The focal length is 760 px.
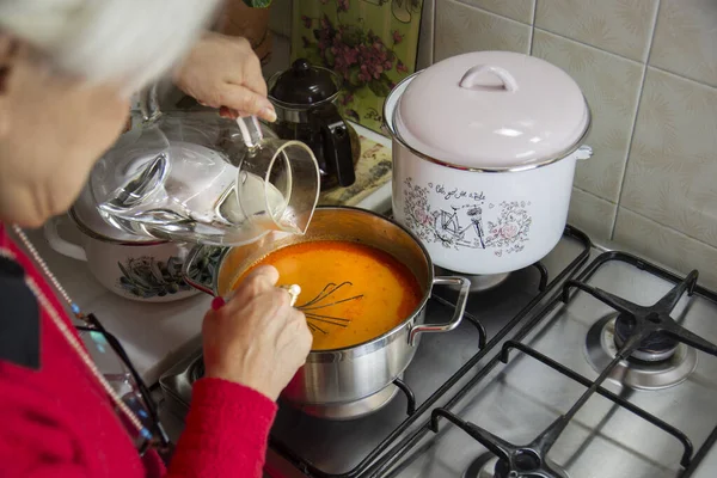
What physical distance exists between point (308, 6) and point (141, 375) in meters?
0.62

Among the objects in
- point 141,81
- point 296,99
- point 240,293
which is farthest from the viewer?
point 296,99

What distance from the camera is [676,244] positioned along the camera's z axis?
95 centimetres

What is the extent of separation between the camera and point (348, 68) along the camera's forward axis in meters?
1.17

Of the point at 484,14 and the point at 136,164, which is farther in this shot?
the point at 484,14

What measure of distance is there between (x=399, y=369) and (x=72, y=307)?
1.02 ft

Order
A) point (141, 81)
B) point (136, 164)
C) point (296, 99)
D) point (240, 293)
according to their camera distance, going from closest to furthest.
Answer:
1. point (141, 81)
2. point (240, 293)
3. point (136, 164)
4. point (296, 99)

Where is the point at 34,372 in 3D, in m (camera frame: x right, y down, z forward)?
(-0.21, 0.09, 0.49)

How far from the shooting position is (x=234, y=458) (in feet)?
1.89

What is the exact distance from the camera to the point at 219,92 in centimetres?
78

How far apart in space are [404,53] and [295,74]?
0.62 ft

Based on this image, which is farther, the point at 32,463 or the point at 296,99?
the point at 296,99

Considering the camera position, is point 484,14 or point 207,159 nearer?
point 207,159

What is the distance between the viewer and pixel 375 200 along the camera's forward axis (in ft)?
3.51

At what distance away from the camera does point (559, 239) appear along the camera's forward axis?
3.17 ft

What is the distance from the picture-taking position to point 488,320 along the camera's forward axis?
2.96 ft

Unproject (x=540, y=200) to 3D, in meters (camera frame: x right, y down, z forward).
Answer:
(0.19, -0.04, 0.80)

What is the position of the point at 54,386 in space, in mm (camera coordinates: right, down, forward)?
(-204, 99, 510)

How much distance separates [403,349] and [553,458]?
0.60 feet

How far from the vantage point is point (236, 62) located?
78 centimetres

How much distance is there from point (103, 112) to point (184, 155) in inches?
15.3

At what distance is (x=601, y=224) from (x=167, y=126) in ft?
1.88

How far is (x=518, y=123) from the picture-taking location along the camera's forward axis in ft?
2.49
